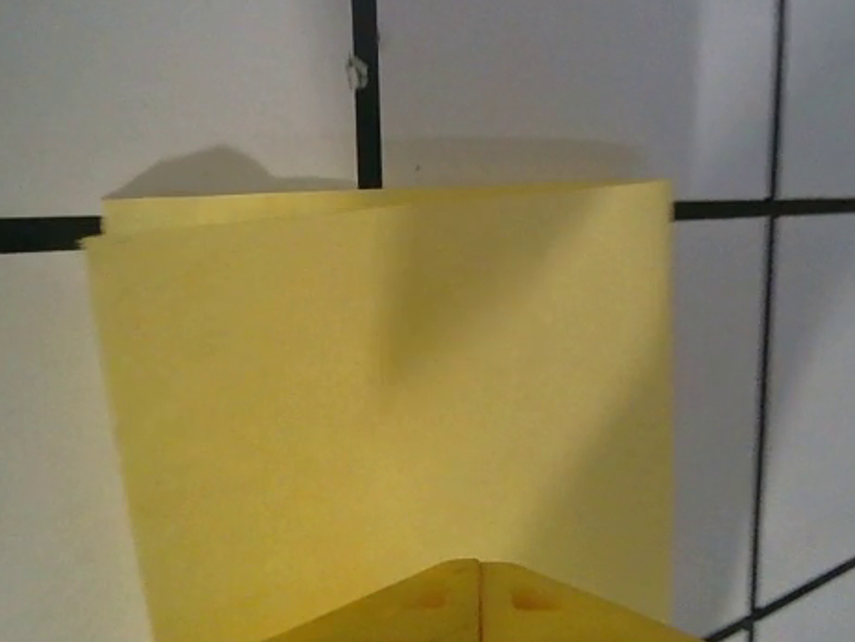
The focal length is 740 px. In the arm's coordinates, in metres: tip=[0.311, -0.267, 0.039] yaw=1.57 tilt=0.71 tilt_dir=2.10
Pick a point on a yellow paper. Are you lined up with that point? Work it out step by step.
Yellow paper: at (407, 381)
Going straight down, the gripper lands at: (384, 539)
Error right in the picture ≈ 0.004 m
Error up in the picture ≈ 0.024 m
Picture right, in the arm's axes = (cos(yaw), sin(yaw)) = (cos(1.57), sin(1.57)) = (0.001, 1.000)
Picture up, in the arm's axes = (-sin(yaw), cos(yaw)) = (-1.000, 0.001)
Move = error right × picture right + error up × picture up = 0.004 × (0.001, 1.000) + 0.024 × (-1.000, 0.001) = (-0.024, 0.004) m
Goal = tip + move = (0.311, -0.267) + (-0.024, 0.004) = (0.287, -0.263) m
Length of the move = √((-0.024)² + 0.004²) = 0.024 m
Lined up (within 0.02 m)? 0.024 ≥ 0.02, so no
